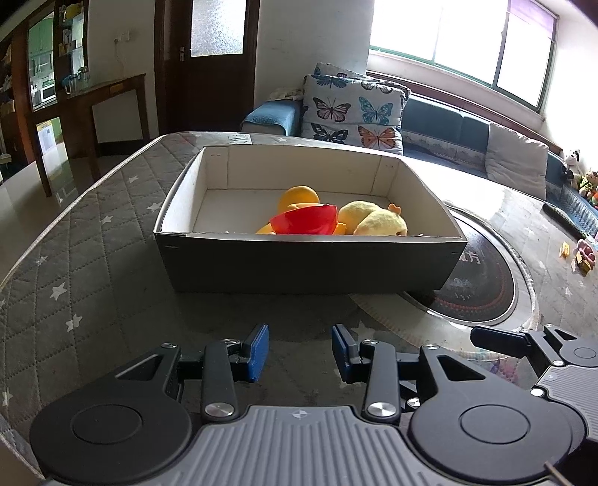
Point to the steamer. I'd need a view that shows the steamer, and this one doesn't.
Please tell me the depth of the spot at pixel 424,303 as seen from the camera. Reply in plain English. Around 267 millimetres.
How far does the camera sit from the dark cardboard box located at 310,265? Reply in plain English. Around 227 millimetres.
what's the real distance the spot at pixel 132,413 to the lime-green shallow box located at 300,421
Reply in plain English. This image doesn't seem to have a lime-green shallow box in it.
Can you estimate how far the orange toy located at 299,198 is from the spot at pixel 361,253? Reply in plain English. Close to 110 millimetres.
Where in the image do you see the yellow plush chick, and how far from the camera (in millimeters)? 378,221, 255 millimetres
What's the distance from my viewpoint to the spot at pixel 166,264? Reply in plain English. It's about 214 millimetres away.
